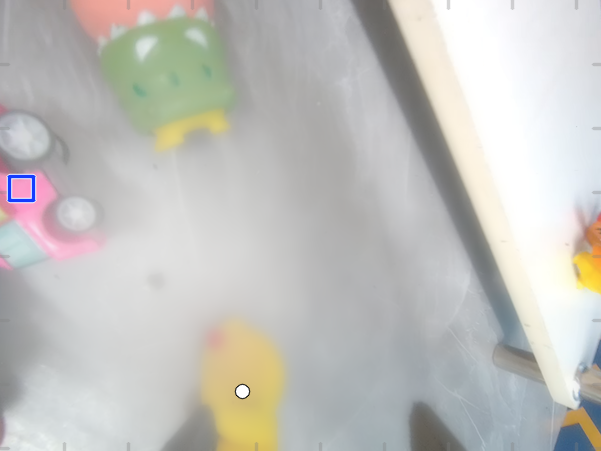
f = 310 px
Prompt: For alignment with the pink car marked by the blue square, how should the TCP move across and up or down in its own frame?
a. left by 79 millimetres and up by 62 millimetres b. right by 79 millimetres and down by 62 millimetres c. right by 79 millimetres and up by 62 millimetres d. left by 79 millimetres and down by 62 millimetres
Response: a.

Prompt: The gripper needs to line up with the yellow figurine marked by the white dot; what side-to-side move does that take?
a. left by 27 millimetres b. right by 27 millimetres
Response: a.

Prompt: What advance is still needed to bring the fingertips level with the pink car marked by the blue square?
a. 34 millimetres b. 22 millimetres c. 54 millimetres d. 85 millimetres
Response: b.

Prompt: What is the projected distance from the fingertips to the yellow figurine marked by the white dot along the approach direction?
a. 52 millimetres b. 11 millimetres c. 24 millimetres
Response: c.

